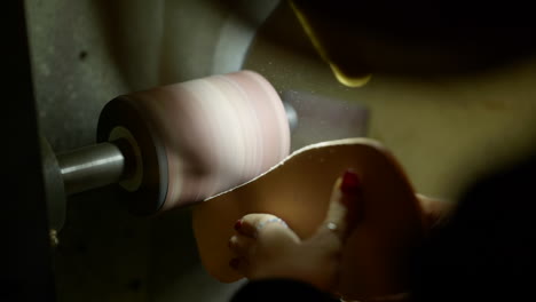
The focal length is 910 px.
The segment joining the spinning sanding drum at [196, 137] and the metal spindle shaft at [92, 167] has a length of 10 centimeters.
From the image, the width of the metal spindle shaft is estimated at 4 centimeters.
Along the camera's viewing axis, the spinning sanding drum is 81 centimeters out.
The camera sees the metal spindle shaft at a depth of 82 centimeters.
